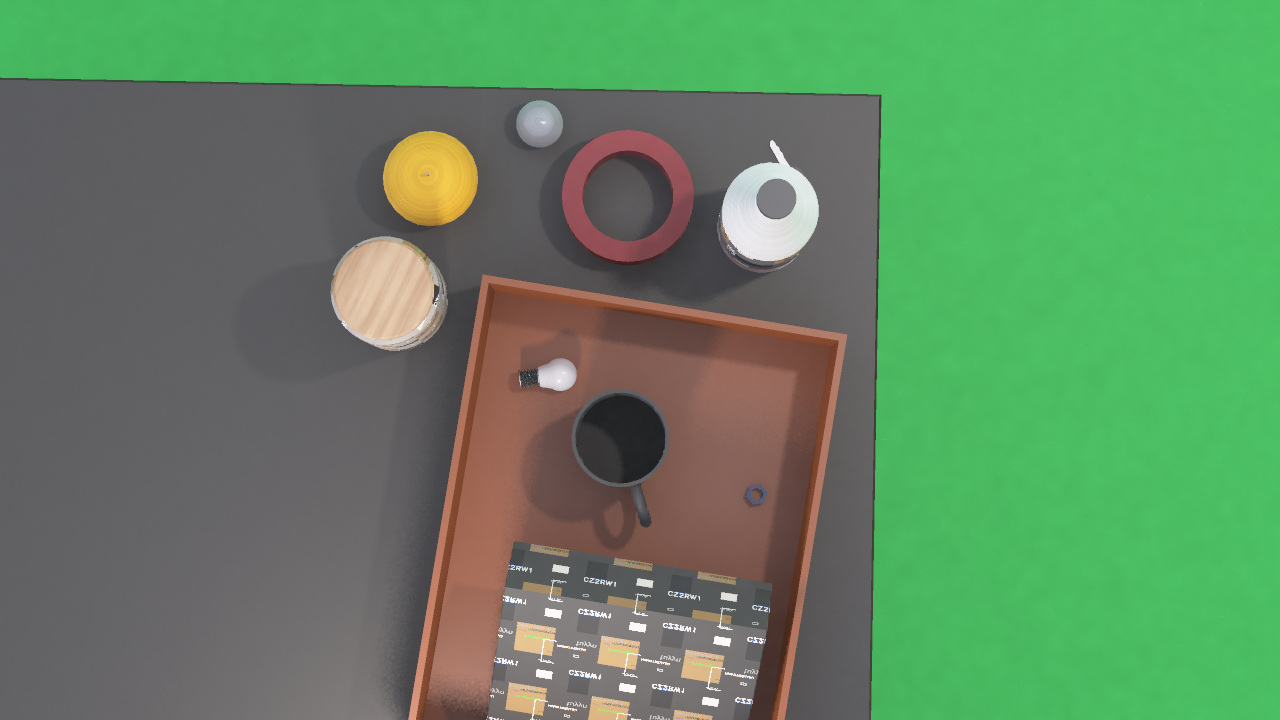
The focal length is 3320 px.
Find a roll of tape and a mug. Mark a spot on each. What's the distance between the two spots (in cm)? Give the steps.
Roll of tape: at (613, 150), depth: about 277.6 cm
Mug: at (621, 442), depth: about 280.8 cm
Offset in the image plane: about 24.5 cm
Depth offset = 280.8 - 277.6 = 3.2 cm
Total distance = sqrt(offset in the image plane^2 + depth offset^2) = sqrt(24.5^2 + 3.2^2) = 24.7 cm
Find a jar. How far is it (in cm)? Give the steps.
Pixel: (389, 293)
Edge pixels: (359, 338), (419, 249)
Size in the image = sqrt((419 - 359)^2 + (338 - 249)^2) = 107 px
Physical size: about 8.6 cm
Depth = focal length * physical size / size in the image = 3320 * 8.6 / 107 = 266.8 cm
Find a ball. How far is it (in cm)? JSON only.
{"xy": [539, 124], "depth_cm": 278.5}
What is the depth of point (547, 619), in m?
2.672
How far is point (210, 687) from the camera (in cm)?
280.8
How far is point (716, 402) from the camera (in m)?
2.813
